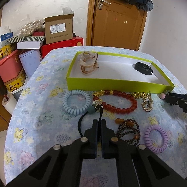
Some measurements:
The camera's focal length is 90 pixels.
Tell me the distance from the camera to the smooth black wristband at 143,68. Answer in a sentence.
From the lens, the smooth black wristband at 143,68 is about 24.1 centimeters away.
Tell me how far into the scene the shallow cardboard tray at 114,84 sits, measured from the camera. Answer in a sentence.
The shallow cardboard tray at 114,84 is at a depth of 16.9 centimeters.
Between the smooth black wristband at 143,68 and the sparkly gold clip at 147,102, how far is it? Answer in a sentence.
The estimated distance from the smooth black wristband at 143,68 to the sparkly gold clip at 147,102 is 13.4 centimeters.
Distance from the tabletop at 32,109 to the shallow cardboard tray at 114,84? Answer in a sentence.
The Euclidean distance from the shallow cardboard tray at 114,84 to the tabletop at 32,109 measures 16.9 centimeters.
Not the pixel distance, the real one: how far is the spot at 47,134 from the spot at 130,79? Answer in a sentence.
The vector from the spot at 47,134 to the spot at 130,79 has a length of 22.3 centimeters.
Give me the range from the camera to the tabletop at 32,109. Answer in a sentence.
The tabletop at 32,109 has a depth from the camera of 14.0 centimeters.
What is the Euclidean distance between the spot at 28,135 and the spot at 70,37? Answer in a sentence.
Taking depth into account, the spot at 28,135 and the spot at 70,37 are 79.9 centimeters apart.
